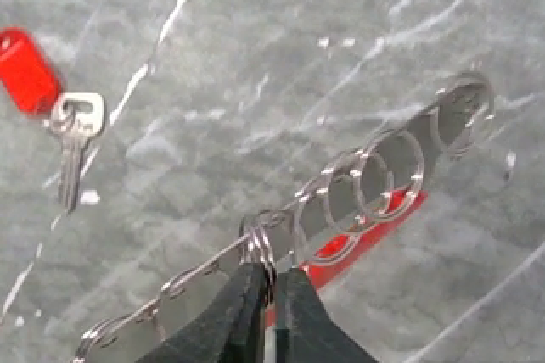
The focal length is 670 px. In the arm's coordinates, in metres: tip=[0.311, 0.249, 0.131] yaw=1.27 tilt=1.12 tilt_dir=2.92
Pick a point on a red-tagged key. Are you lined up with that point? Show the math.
Red-tagged key: pixel (19, 63)
Where the gripper would land, going straight down: (339, 310)
Gap right in the image ≈ -0.144 m
Gap up in the image ≈ 0.112 m
Image right, in the arm's axes = (cos(yaw), sin(yaw)) = (cos(1.27), sin(1.27)) = (0.296, 0.955)
Image up, in the arm's axes = (-sin(yaw), cos(yaw)) = (-0.955, 0.296)
Move = gap right * image right + gap up * image up = -0.144 * (0.296, 0.955) + 0.112 * (-0.955, 0.296) = (-0.150, -0.104) m
Goal = tip + move = (0.311, 0.249) + (-0.150, -0.104) = (0.161, 0.145) m
Distance to move = sqrt((-0.150)^2 + (-0.104)^2) = 0.183 m
Lined up (within 0.02 m)? 0.183 >= 0.02, so no
